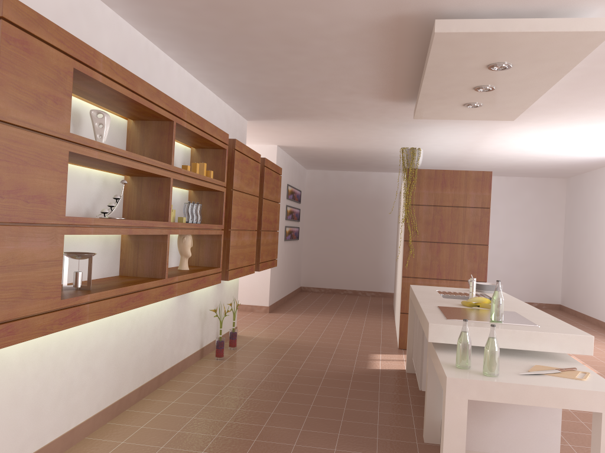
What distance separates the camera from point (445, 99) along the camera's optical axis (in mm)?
4164

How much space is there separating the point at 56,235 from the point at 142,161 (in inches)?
31.5

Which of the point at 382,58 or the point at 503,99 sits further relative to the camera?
the point at 503,99

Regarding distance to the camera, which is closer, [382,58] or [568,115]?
[382,58]

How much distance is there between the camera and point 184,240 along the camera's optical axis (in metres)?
3.75

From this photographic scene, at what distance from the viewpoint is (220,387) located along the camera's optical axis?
4073 mm

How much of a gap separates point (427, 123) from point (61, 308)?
453cm

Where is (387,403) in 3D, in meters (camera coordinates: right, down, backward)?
(0.64, 1.32, -3.91)

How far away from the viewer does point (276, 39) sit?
3.42m

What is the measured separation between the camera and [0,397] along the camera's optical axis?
233 centimetres

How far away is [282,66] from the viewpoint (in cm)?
400

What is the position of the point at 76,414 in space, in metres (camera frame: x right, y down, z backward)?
(-1.26, 1.05, -2.93)

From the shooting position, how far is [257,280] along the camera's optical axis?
307 inches

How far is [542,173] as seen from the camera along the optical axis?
31.0 feet

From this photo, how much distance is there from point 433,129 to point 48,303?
493 centimetres

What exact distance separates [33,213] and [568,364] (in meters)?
2.58

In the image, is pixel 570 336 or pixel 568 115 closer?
pixel 570 336

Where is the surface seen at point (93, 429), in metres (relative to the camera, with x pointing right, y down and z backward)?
(-1.24, 1.20, -3.09)

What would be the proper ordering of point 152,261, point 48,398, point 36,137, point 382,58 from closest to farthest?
point 36,137 → point 48,398 → point 152,261 → point 382,58

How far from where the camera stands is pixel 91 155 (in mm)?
2281

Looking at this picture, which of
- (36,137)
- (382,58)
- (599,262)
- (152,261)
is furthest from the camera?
(599,262)

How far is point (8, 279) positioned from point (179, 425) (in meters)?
1.81

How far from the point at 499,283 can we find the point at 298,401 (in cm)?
174
